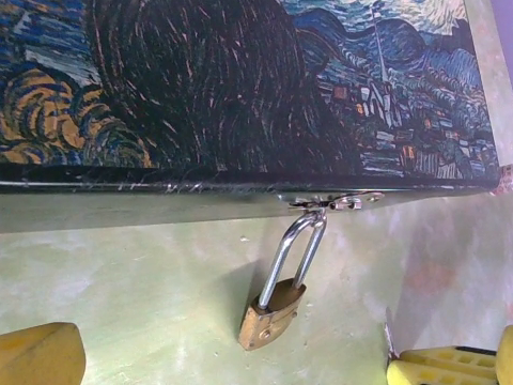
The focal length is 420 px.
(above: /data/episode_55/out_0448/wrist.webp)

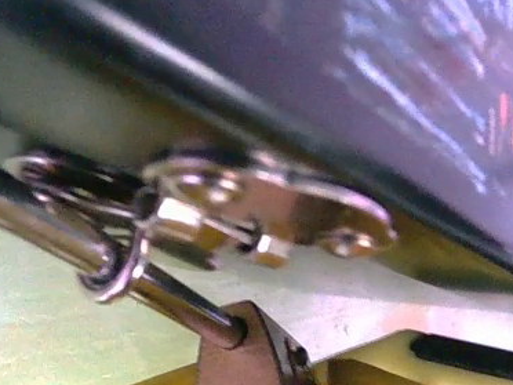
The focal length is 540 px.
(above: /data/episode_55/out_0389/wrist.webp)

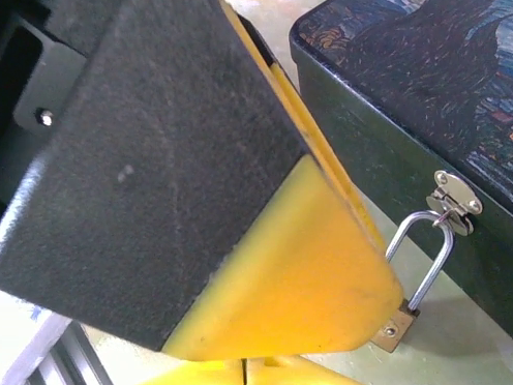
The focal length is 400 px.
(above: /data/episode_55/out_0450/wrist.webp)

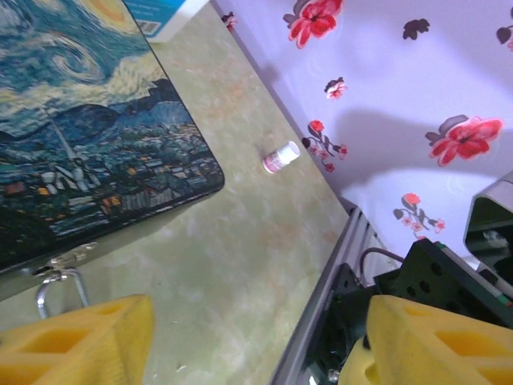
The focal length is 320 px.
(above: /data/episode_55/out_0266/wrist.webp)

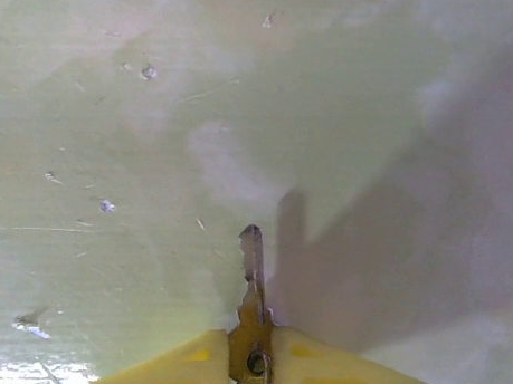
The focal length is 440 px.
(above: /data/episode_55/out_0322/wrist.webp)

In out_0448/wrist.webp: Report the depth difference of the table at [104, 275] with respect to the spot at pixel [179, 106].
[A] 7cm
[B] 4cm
A

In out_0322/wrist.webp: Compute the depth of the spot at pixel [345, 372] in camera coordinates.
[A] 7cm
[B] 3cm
A

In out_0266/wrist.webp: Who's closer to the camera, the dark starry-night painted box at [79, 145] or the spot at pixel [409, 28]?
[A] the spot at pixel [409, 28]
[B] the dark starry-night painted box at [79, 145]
B

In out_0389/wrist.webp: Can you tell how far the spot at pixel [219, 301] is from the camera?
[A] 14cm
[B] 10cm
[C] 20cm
A

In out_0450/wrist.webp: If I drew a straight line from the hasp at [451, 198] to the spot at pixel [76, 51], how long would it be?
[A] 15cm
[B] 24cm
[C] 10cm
A

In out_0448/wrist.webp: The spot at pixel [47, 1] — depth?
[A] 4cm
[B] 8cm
B

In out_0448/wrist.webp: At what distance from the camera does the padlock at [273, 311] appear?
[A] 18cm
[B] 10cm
A

